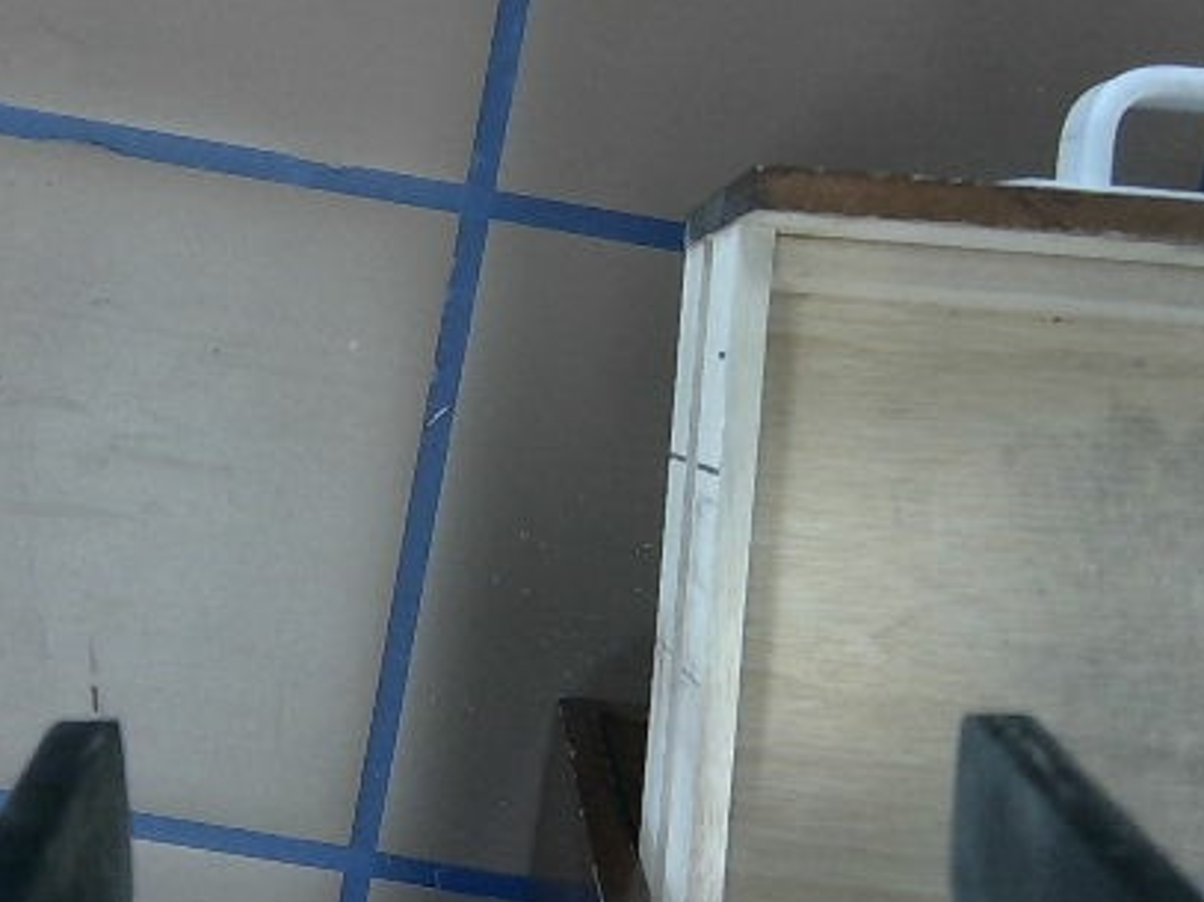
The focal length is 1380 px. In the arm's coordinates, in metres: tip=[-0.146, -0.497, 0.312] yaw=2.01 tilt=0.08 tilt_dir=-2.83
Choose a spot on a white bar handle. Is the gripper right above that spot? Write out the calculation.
White bar handle: at (1164, 87)
Spot straight below the gripper: (487, 391)
Gap right in the picture: about 0.178 m
Gap up in the picture: about 0.089 m
Picture right, in the arm's axes = (cos(yaw), sin(yaw)) = (cos(2.01), sin(2.01)) = (-0.425, 0.905)
Picture up, in the arm's axes = (-sin(yaw), cos(yaw)) = (-0.905, -0.425)
Move = gap right * picture right + gap up * picture up = 0.178 * (-0.425, 0.905) + 0.089 * (-0.905, -0.425) = (-0.156, 0.123) m
Goal = tip + move = (-0.146, -0.497) + (-0.156, 0.123) = (-0.302, -0.374) m
Distance to move = sqrt((-0.156)^2 + 0.123^2) = 0.199 m
Lined up (within 0.02 m)? 0.199 >= 0.02, so no
